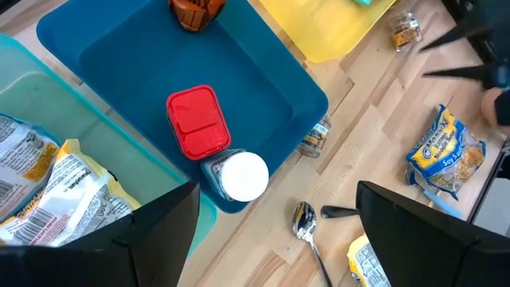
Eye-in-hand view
[request] I'd like to know the vertical offset, gripper frame, from my fingers' line to the blue tray seen at (119,40). Answer in a sentence.
[reply] The gripper-frame vertical offset from the gripper line to the blue tray seen at (119,40) comes out to 2.7 inches up.
[request] I'd like to know the vertical offset, gripper frame, from my fingers' line to the red box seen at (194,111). Answer in a sentence.
[reply] The gripper-frame vertical offset from the gripper line to the red box comes out to 0.1 inches up.
[request] At what distance from the camera does the blue tray seen at (119,40) appear? Answer in a sentence.
[reply] The depth of the blue tray seen at (119,40) is 11.8 inches.
[request] How far is the blue tray seen at (119,40) laterally from where the fingertips are? Answer in a sentence.
[reply] The horizontal offset in the image from the tool tip to the blue tray seen at (119,40) is 6.8 inches to the left.
[request] sideways offset the white-capped jar vs gripper
Answer in a sentence.
[reply] Laterally, the white-capped jar lies away from the gripper tips by 1.2 inches to the left.
[request] Determine whether the red box is positioned to the right of the gripper in the frame.
[reply] no
[request] Distance from the jaw tips to the white-capped jar along the approach axis? Answer in a sentence.
[reply] Depth-wise, along the approach, the white-capped jar lies in front of the fingers by 4.4 inches.
